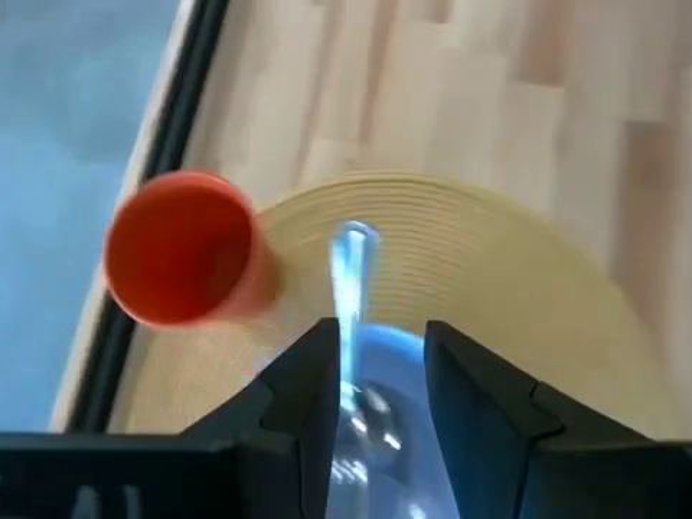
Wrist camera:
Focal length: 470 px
- the red cup at pixel (189, 261) left-right relation to gripper: left
- end effector advance needed to reach the red cup at pixel (189, 261): 18.7cm
